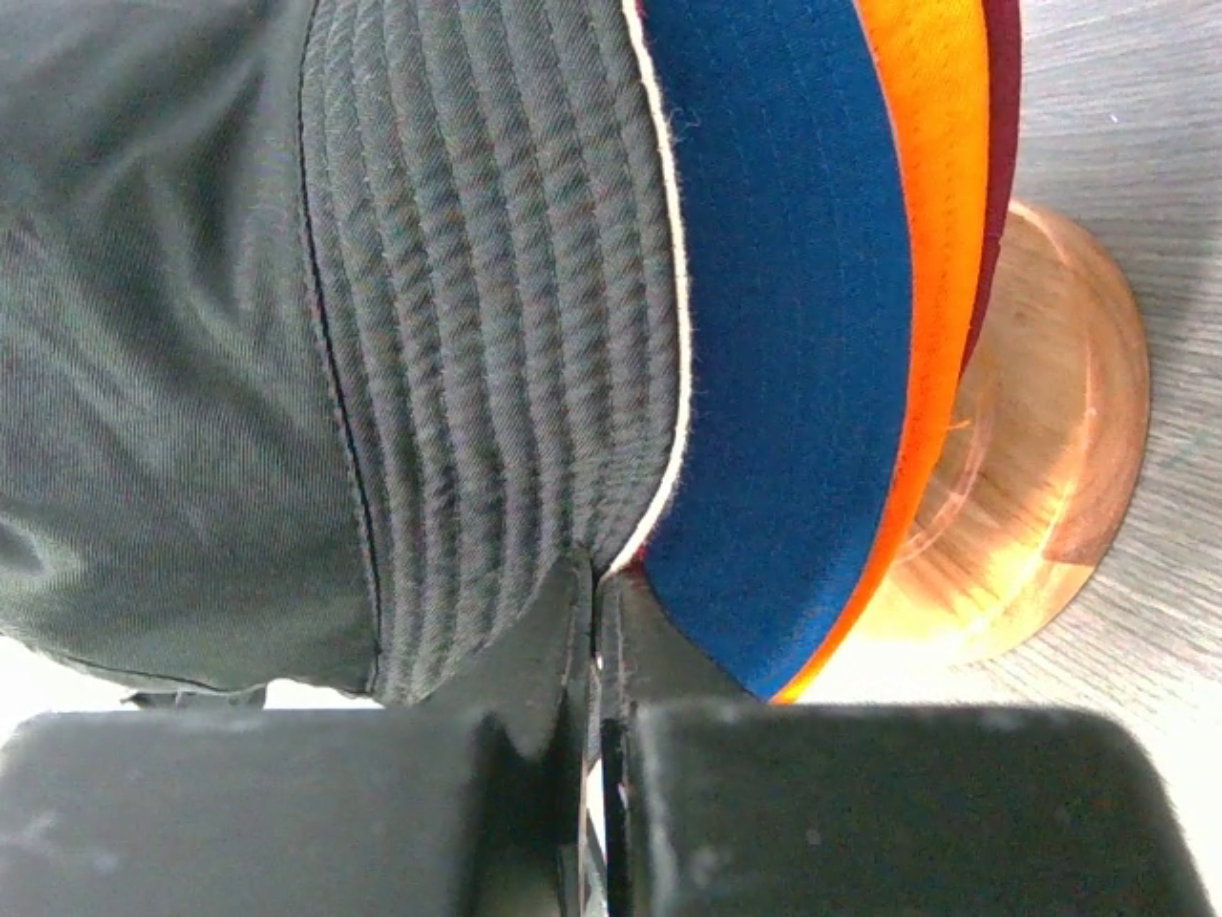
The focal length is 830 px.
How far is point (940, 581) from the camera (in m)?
0.244
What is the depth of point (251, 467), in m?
0.132
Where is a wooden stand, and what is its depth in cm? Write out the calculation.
Location: (1024, 505)
Edge pixels: (939, 664), (1110, 259)
Apparent span = √((1110 - 939)² + (664 - 259)²) = 440 px
True span ≈ 12.7 cm
Depth = focal length · true span / apparent span = 830 · 12.7 / 440 = 24.0 cm
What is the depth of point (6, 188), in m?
0.123
